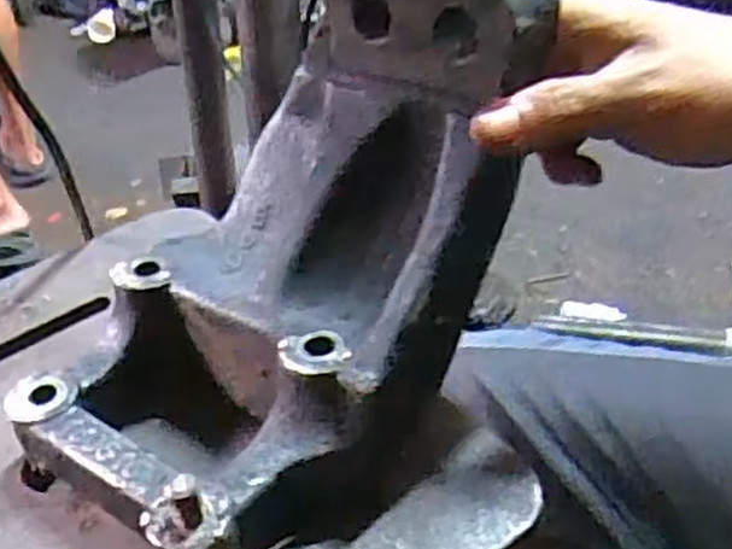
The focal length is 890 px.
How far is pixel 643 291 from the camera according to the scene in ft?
5.206

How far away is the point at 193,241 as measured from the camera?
399 mm

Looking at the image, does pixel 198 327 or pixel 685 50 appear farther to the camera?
pixel 198 327

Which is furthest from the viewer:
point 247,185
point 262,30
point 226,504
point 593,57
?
point 262,30

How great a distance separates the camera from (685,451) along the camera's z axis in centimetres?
58.0

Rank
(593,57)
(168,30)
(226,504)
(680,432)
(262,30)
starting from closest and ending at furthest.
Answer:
(226,504), (593,57), (680,432), (262,30), (168,30)

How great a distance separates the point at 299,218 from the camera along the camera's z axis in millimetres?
366

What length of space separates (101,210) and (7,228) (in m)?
0.259

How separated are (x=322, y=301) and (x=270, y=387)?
0.043 meters

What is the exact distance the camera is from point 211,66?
4.221ft

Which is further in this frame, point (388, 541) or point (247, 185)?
point (247, 185)

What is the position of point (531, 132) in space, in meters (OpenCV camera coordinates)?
(0.057, -0.050, 0.323)

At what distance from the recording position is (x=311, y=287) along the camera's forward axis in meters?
0.355

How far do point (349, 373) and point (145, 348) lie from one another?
151 mm

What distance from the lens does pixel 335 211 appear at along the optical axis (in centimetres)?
36.4

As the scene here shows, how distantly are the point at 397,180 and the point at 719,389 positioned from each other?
13.25 inches

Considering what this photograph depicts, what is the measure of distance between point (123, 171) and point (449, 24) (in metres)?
1.809

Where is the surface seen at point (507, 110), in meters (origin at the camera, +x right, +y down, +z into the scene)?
(0.049, -0.057, 0.323)

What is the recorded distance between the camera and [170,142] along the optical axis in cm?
217.6

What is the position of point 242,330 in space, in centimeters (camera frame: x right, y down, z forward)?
(-5.0, 2.3, 35.4)

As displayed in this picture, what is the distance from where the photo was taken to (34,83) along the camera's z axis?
8.054 ft

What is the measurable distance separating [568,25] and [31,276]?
315mm

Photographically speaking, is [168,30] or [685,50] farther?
[168,30]
